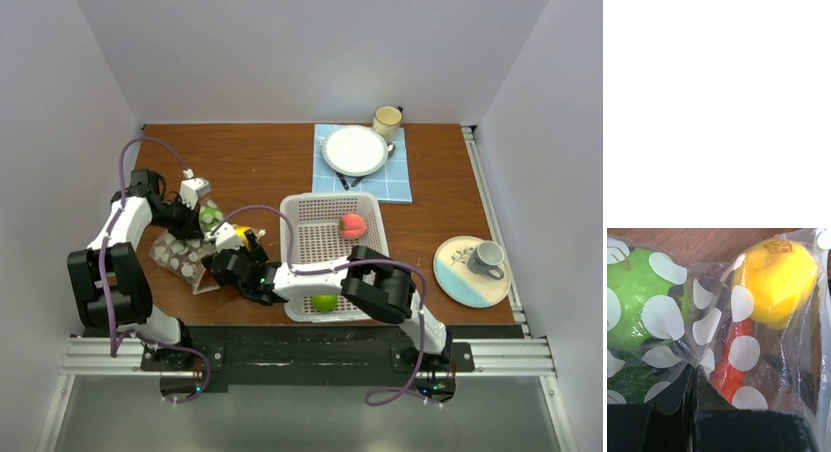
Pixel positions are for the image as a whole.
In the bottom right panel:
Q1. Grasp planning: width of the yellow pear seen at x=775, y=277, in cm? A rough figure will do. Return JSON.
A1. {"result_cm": 6}

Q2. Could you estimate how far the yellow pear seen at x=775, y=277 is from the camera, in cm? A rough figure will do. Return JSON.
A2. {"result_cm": 15}

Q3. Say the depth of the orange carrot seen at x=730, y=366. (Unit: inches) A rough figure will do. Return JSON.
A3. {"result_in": 6}

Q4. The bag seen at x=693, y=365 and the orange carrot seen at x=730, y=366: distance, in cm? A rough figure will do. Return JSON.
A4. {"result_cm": 3}

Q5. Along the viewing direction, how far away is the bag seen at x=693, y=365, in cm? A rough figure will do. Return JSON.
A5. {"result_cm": 14}

